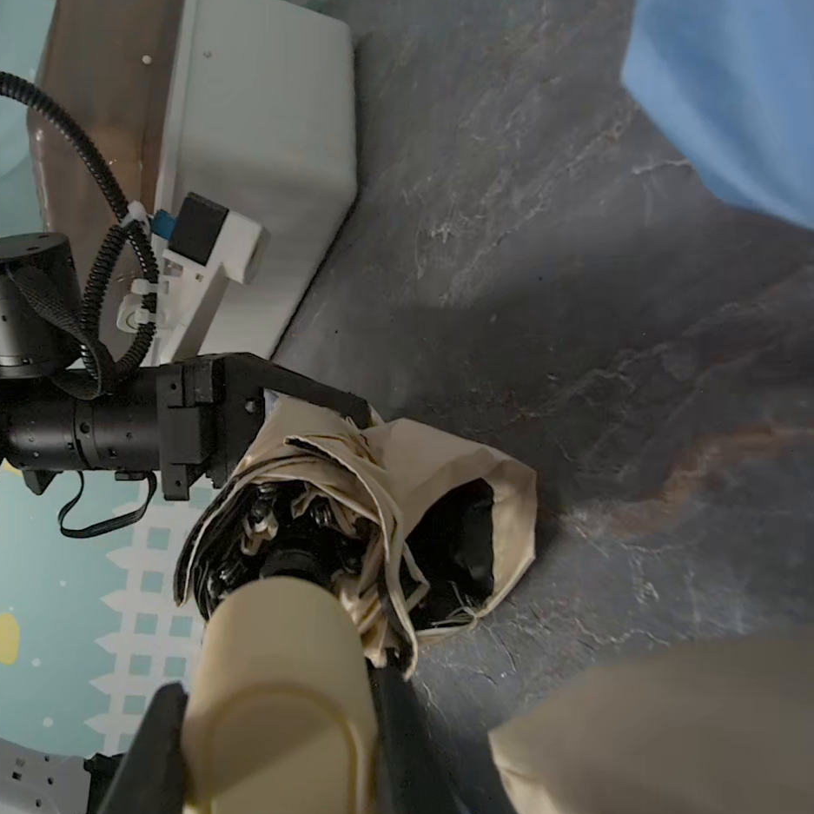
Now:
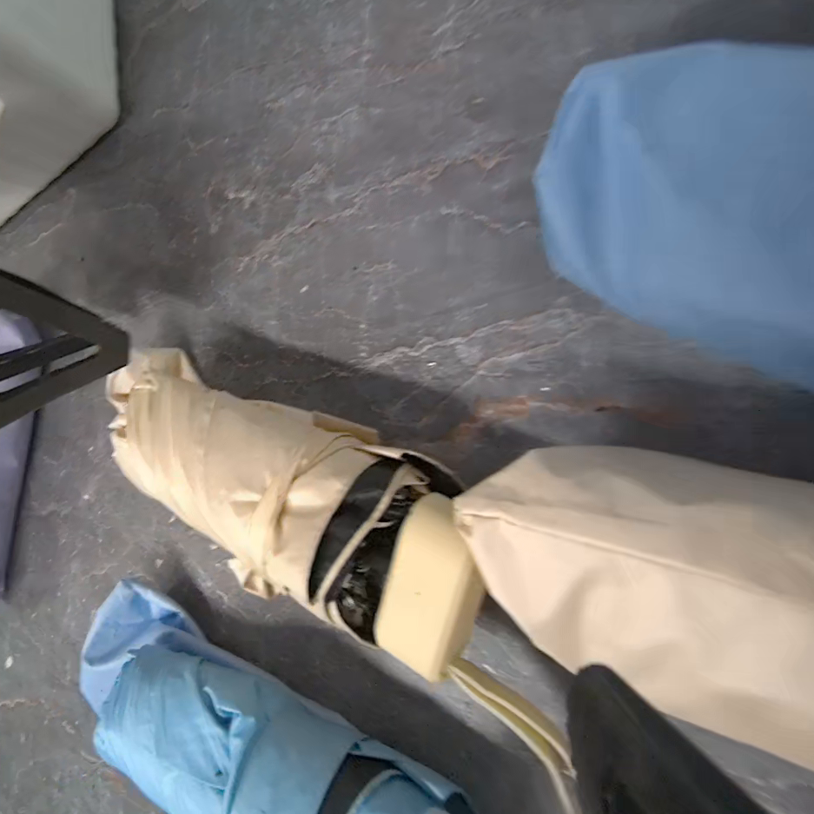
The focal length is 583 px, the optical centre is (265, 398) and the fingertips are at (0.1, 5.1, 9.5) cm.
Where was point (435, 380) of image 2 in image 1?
[637, 409]
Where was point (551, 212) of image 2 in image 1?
[679, 123]
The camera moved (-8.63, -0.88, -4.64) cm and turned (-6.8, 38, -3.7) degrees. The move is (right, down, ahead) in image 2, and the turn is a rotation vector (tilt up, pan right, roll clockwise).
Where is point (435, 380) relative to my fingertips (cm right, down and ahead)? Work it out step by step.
Match in image 1: (637, 409)
Lens distortion: small
Without the rotation = (637, 409) rotated by (6.8, -38, 3.7) degrees = (210, 350)
Parallax in x = 210 - 435 = -225 px
Pixels from centre = 210 - 265 = -55 px
Depth = (focal length × move right - pixels from centre × move ahead) / parallax = (583 × (-8.63) - (-55) × (-4.64)) / (-225) = (-5031.29 - 255.2) / (-225) = -5286.49 / (-225) = 23.5 cm
Right of the camera = (x - centre x) × depth / focal length = (435 - 265) × 23.5 / 583 = 6.9 cm
Down from the camera = (y - centre y) × depth / focal length = (380 - 398) × 23.5 / 583 = -0.7 cm
From the fingertips = (right, down, depth) - fingertips = (6.9, -0.7, 23.5) - (0.1, 5.1, 9.5) = (6.8, -5.8, 14.0) cm
Between the fingers? no
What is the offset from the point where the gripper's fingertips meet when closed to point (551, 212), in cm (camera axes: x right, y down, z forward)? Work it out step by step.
Match in image 1: (679, 123)
Lens distortion: small
Without the rotation = (679, 123) rotated by (6.8, -38, 3.7) degrees = (262, 110)
Parallax in x = 262 - 551 = -289 px
Pixels from centre = 262 - 265 = -3 px
Depth = (focal length × move right - pixels from centre × move ahead) / parallax = (583 × (-8.63) - (-3) × (-4.64)) / (-289) = (-5031.29 - 13.92) / (-289) = -5045.21 / (-289) = 17.5 cm
Right of the camera ≈ 8.6 cm
Down from the camera ≈ -5.2 cm
From the fingertips = (right, down, depth) - fingertips = (8.6, -5.2, 17.5) - (0.1, 5.1, 9.5) = (8.5, -10.3, 8.0) cm
Between the fingers? no
